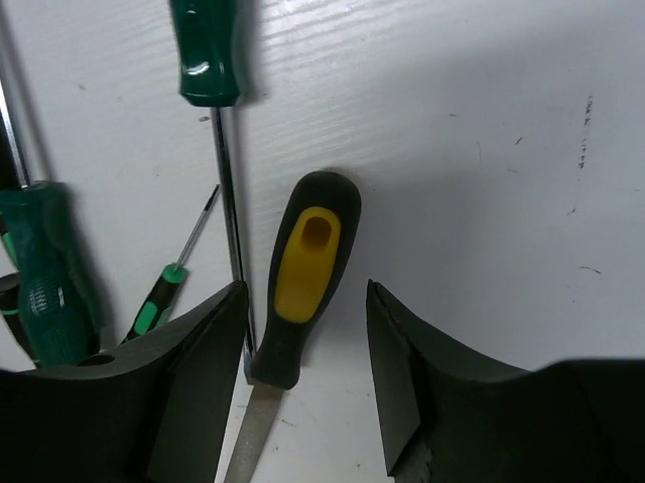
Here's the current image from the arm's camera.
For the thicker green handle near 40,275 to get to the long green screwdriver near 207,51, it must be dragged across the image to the right.
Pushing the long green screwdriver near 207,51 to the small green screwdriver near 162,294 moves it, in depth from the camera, farther
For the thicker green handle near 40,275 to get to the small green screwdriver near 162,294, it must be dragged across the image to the right.
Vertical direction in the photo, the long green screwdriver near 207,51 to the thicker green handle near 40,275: down.
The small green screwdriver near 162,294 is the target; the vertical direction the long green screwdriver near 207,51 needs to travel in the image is down.
